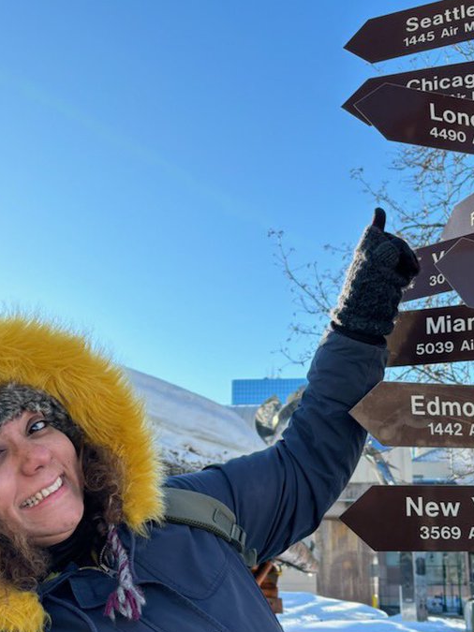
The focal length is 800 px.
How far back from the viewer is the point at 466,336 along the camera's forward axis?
104 inches

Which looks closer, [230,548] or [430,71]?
[230,548]

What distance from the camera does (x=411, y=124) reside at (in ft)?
9.07

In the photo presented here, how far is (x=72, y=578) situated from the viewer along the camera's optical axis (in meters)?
1.65

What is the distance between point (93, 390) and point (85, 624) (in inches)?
24.0

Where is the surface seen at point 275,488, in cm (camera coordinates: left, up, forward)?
(-10, -46, 211)

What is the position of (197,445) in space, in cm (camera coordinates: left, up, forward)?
(43, -140, 861)

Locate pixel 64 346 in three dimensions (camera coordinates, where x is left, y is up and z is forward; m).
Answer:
(0.43, -0.08, 2.02)

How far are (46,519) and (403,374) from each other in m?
8.86

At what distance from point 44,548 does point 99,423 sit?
34 cm

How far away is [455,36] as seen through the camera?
3.04 m

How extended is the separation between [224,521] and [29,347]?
0.64 m

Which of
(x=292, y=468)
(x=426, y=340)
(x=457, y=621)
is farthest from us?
(x=457, y=621)

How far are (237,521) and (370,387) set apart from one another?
23.6 inches

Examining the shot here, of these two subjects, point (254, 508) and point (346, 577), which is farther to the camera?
point (346, 577)

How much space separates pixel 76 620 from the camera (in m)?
1.56

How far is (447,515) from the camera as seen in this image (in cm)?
243

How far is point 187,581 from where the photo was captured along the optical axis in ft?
5.71

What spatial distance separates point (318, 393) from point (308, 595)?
22.8 meters

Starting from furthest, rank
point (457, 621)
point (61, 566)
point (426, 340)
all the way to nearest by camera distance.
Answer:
point (457, 621), point (426, 340), point (61, 566)

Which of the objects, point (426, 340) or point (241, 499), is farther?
point (426, 340)

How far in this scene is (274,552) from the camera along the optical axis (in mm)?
2175

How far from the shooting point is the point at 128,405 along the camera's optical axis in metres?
2.05
